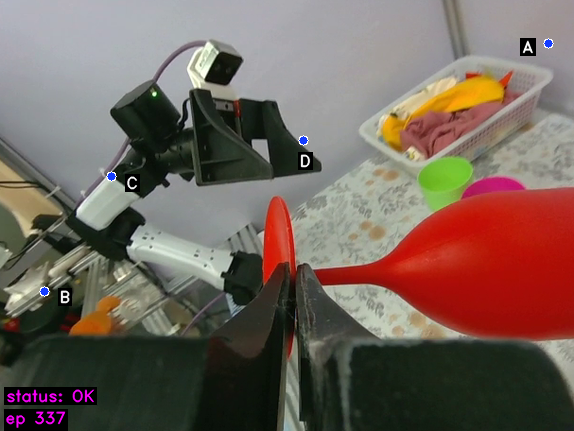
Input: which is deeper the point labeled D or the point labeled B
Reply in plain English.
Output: Checking the point labeled D against the point labeled B, the farther from the camera turns out to be the point labeled B.
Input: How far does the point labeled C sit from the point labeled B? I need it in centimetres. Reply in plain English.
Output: The actual distance between the point labeled B and the point labeled C is close to 105.8 centimetres.
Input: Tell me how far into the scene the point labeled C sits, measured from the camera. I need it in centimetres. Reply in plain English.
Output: The distance from the camera to the point labeled C is 54.4 centimetres.
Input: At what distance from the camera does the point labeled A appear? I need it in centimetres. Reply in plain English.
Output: In camera coordinates, the point labeled A has a depth of 73.6 centimetres.
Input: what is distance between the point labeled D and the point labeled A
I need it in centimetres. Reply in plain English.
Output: The point labeled D and the point labeled A sit about 56.8 centimetres from each other.
